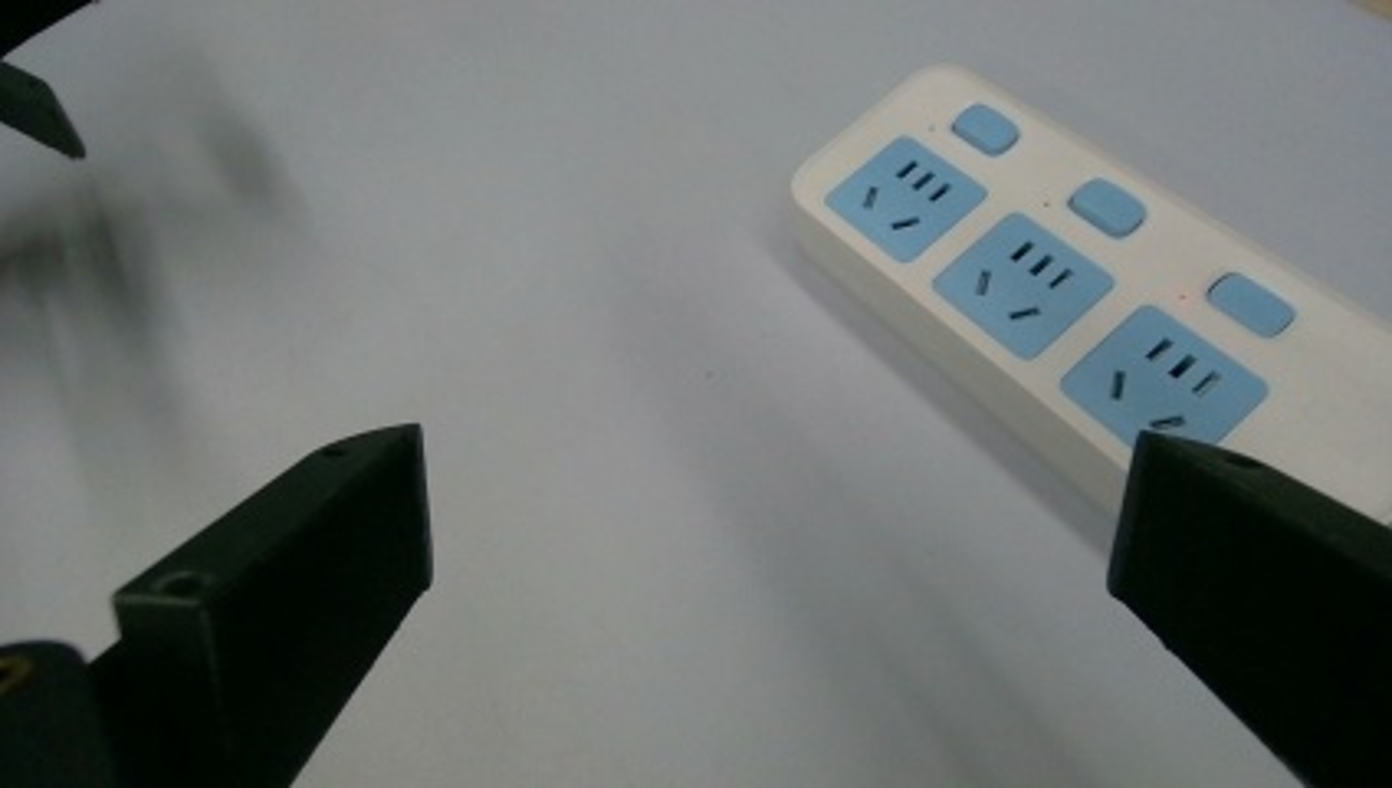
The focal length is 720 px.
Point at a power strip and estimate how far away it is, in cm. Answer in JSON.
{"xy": [1114, 320], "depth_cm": 17.9}
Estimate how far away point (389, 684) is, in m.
0.210
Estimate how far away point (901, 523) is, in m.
0.197
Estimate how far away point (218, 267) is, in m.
0.296
